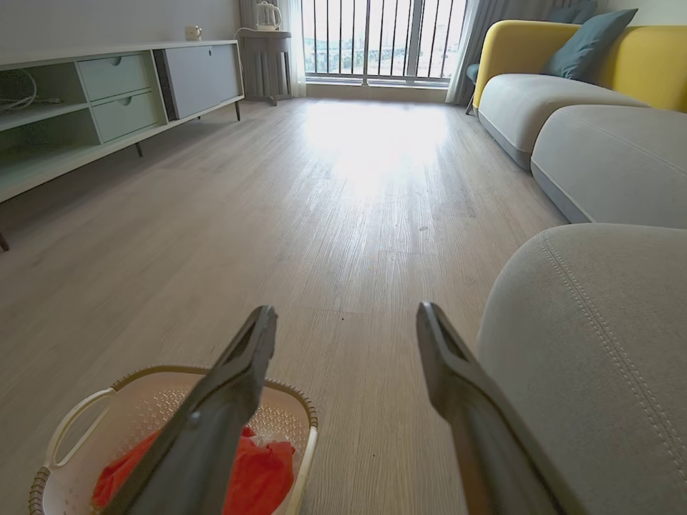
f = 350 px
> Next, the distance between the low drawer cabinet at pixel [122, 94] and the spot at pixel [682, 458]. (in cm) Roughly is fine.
185
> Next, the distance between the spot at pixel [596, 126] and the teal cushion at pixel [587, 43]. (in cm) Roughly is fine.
135
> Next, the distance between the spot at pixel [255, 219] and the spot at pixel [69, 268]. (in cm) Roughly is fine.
56
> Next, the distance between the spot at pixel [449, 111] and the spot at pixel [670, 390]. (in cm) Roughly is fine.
311
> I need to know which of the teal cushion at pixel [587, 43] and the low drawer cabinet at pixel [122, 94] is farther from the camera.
teal cushion
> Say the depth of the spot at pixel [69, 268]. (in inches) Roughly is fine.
39
